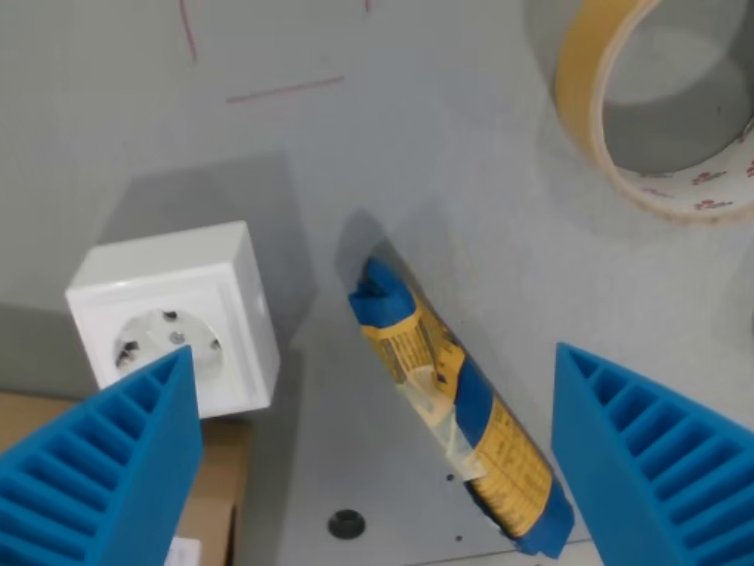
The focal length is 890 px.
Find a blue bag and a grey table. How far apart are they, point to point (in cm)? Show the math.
Blue bag: pixel (454, 410), depth ≈ 35.7 cm
Grey table: pixel (73, 163), depth ≈ 34.0 cm
Offset across the image ≈ 17.4 cm
Depth offset = 35.7 − 34.0 = 1.7 cm
Distance = √(offset across the image² + depth offset²) = √(17.4² + 1.7²) = 17.5 cm
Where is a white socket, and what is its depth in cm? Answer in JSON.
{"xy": [176, 318], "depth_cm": 33.4}
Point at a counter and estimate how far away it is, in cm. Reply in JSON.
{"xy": [73, 133], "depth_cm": 33.5}
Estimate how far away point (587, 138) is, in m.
0.301
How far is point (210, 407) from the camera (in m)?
0.335
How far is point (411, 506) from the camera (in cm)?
41.9
